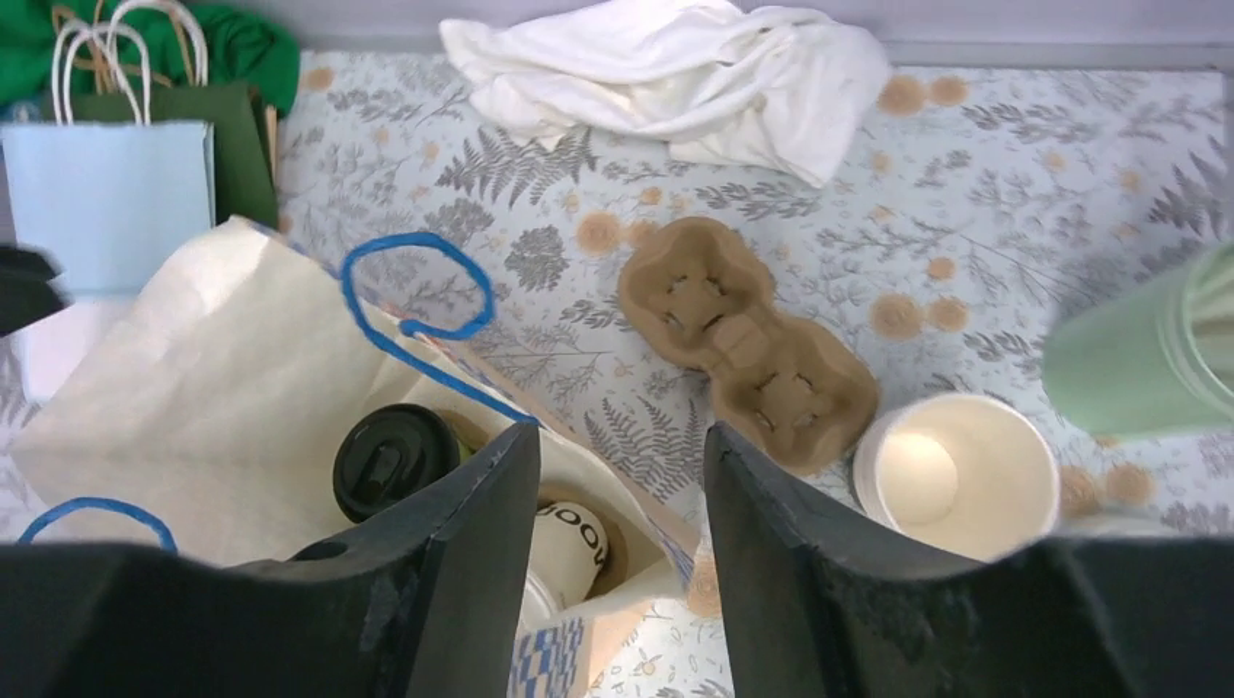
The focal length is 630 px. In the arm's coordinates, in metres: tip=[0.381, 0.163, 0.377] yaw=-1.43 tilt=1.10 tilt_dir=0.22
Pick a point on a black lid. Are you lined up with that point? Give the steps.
Black lid: pixel (396, 457)
Spot straight below the gripper: (695, 476)
Gap right in the image ≈ -0.192 m
Gap up in the image ≈ 0.011 m
Image right, in the arm's axes = (cos(yaw), sin(yaw)) = (cos(-1.43), sin(-1.43)) = (0.140, -0.990)
Image up, in the arm's axes = (-sin(yaw), cos(yaw)) = (0.990, 0.140)
Move = gap right × image right + gap up × image up = -0.192 × (0.140, -0.990) + 0.011 × (0.990, 0.140) = (-0.016, 0.192) m
Goal = tip + move = (0.381, 0.163) + (-0.016, 0.192) = (0.365, 0.355) m
Length of the move = √((-0.016)² + 0.192²) = 0.193 m
Lined up (within 0.02 m)? 0.193 ≥ 0.02, so no
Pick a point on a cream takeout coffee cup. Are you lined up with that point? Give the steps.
Cream takeout coffee cup: pixel (962, 450)
Spot straight below the gripper: (695, 476)
Gap right in the image ≈ 0.155 m
Gap up in the image ≈ 0.008 m
Image right, in the arm's axes = (cos(yaw), sin(yaw)) = (cos(-1.43), sin(-1.43)) = (0.140, -0.990)
Image up, in the arm's axes = (-sin(yaw), cos(yaw)) = (0.990, 0.140)
Move = gap right × image right + gap up × image up = 0.155 × (0.140, -0.990) + 0.008 × (0.990, 0.140) = (0.030, -0.152) m
Goal = tip + move = (0.381, 0.163) + (0.030, -0.152) = (0.411, 0.011) m
Length of the move = √(0.030² + (-0.152)²) = 0.155 m
Lined up (within 0.02 m)? 0.155 ≥ 0.02, so no
